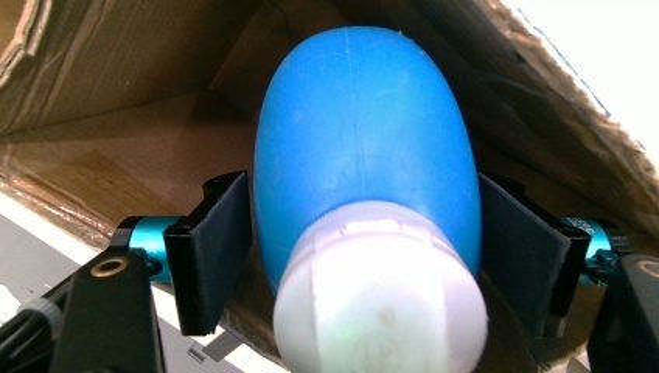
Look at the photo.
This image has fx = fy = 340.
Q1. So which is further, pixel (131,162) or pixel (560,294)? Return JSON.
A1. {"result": "pixel (131,162)"}

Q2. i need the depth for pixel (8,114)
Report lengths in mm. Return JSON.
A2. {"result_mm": 78}

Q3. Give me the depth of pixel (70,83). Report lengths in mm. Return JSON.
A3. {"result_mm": 91}

